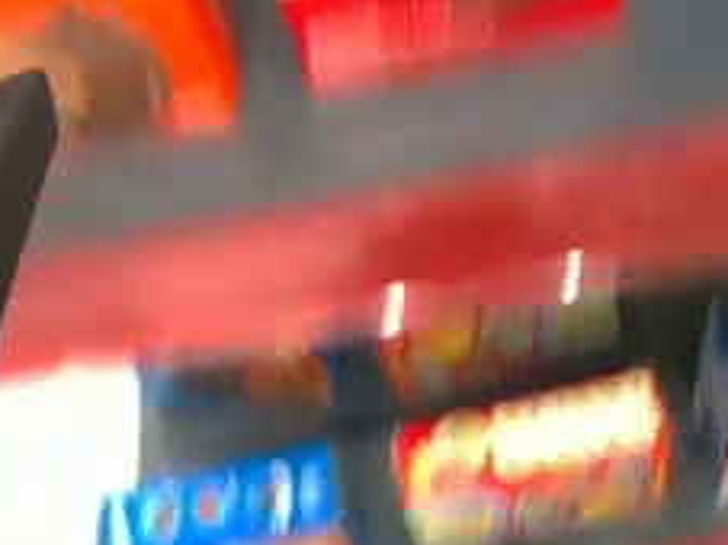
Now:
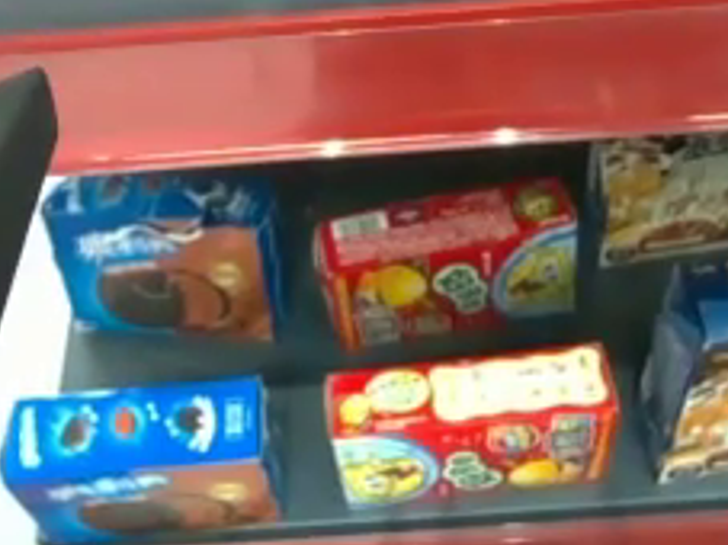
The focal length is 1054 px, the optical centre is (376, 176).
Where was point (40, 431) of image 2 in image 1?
[131, 522]
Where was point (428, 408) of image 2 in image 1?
[488, 462]
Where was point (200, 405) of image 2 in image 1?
[275, 482]
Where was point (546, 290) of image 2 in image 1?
[590, 330]
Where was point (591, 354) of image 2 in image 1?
[639, 392]
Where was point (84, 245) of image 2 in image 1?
hidden
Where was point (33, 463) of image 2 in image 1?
out of view
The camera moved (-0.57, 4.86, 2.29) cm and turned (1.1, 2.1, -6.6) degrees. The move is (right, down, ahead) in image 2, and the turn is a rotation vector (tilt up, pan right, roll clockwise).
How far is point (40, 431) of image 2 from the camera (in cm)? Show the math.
Same point in image 1: (131, 522)
Lens distortion: small
With the camera's turn undone = (131, 522) rotated by (-1.1, -2.1, 6.6) degrees = (48, 515)
Shift in y = 515 - 431 = 84 px
Pixels from centre = 515 - 176 = 339 px
Depth = (focal length × move down - pixels from centre × move ahead) / shift = (1054 × 4.86 - 339 × 2.29) / 84 = (5122.44 - 776.31) / 84 = 4346.13 / 84 = 51.7 cm
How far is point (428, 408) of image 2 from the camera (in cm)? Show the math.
Same point in image 1: (488, 462)
Lens distortion: small
With the camera's turn undone = (488, 462) rotated by (-1.1, -2.1, 6.6) degrees = (415, 492)
Shift in y = 492 - 408 = 84 px
Pixels from centre = 492 - 176 = 316 px
Depth = (focal length × move down - pixels from centre × move ahead) / shift = (1054 × 4.86 - 316 × 2.29) / 84 = (5122.44 - 723.64) / 84 = 4398.8 / 84 = 52.4 cm
